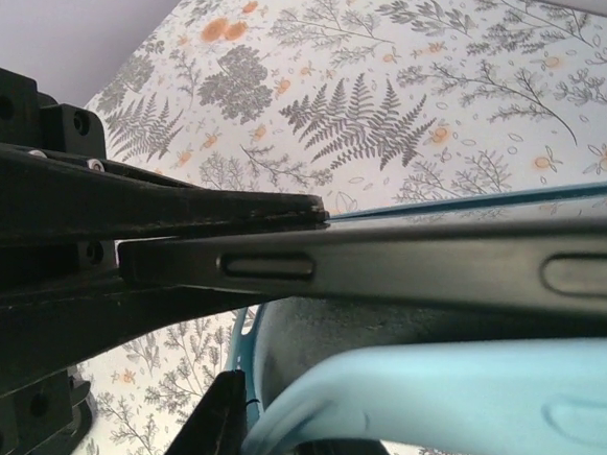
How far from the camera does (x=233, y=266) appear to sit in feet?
0.24

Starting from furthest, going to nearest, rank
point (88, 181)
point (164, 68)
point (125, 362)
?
point (164, 68), point (125, 362), point (88, 181)

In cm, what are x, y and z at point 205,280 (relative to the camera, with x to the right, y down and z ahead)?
(-1.7, 0.9, 7.7)

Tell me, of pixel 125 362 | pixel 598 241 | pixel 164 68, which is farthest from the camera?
pixel 164 68

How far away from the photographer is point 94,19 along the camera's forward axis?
2.095 feet

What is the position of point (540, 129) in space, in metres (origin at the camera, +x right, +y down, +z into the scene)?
(0.170, -0.070, 0.339)

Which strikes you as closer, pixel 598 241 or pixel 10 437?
pixel 598 241

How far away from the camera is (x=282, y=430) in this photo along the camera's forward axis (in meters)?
0.07

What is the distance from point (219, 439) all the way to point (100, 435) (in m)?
0.39

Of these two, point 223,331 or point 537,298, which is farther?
point 223,331

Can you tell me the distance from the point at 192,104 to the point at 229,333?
29.3 centimetres

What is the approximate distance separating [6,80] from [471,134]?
12.75 inches

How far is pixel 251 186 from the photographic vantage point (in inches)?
17.08

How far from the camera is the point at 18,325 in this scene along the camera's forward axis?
7.9 cm

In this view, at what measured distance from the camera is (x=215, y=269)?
0.07m

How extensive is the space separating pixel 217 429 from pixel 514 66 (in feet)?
1.27

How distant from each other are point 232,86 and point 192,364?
0.31 metres

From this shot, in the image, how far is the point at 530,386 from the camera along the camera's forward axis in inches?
2.16

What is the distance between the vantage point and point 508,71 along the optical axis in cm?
37.1

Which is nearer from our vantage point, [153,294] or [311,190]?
[153,294]

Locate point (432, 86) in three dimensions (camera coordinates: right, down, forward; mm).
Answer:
(109, -121, 396)

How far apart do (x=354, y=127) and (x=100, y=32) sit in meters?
0.47

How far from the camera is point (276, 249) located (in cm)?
7.0
